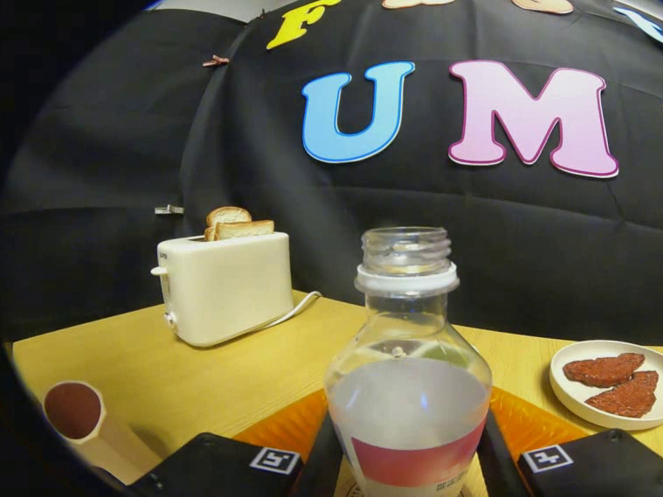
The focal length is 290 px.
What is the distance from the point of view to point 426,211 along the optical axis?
1.780 feet

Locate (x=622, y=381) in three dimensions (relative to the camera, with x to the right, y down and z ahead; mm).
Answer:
(309, 171, 156)

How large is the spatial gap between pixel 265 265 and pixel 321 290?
286 millimetres

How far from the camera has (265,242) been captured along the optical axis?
45.3 centimetres

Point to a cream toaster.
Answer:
[227, 287]

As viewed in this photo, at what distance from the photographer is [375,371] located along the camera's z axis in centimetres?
8.5

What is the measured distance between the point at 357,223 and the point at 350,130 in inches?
10.21

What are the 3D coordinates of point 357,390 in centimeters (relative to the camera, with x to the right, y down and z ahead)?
(0.6, 5.4, 8.5)

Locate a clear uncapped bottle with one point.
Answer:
(406, 396)

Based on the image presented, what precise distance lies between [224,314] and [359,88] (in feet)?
2.100

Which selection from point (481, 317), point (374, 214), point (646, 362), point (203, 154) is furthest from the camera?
point (203, 154)

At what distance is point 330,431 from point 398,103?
26.39 inches

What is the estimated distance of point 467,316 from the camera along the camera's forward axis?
506 millimetres

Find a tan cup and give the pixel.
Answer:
[76, 415]

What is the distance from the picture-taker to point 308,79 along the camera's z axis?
71.6 centimetres

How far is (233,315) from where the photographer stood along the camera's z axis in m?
0.412

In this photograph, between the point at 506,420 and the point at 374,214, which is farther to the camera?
the point at 374,214

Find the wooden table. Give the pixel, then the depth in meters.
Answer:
[196, 381], 0.296 meters

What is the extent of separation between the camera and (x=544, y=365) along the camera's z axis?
248 millimetres

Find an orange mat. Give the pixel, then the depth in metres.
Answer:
(285, 427), 0.095 metres

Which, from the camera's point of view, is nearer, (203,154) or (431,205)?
(431,205)

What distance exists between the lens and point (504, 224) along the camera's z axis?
1.489 ft
